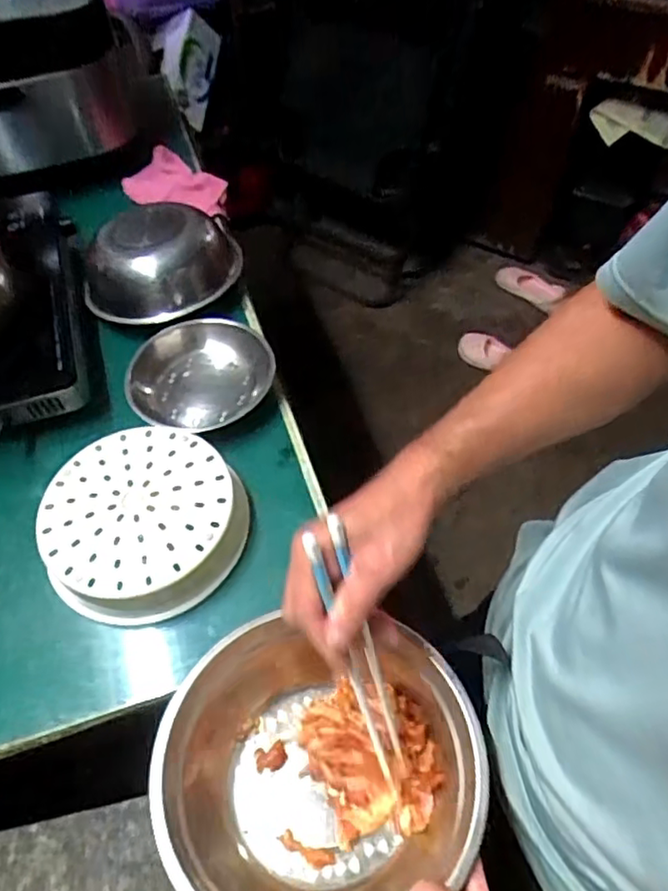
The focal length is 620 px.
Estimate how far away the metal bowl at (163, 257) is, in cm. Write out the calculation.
Endpoints: (84, 264), (243, 264)
Physical span ≈ 21.0 cm
Span in pixels = 243 − 84 = 159 px
Depth = focal length × physical span / span in pixels = 620 × 21.0 / 159 = 81.9 cm
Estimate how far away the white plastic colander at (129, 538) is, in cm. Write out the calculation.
Endpoints: (35, 526), (250, 526)
Physical span ≈ 21.7 cm
Span in pixels = 250 − 35 = 215 px
Depth = focal length × physical span / span in pixels = 620 × 21.7 / 215 = 62.6 cm
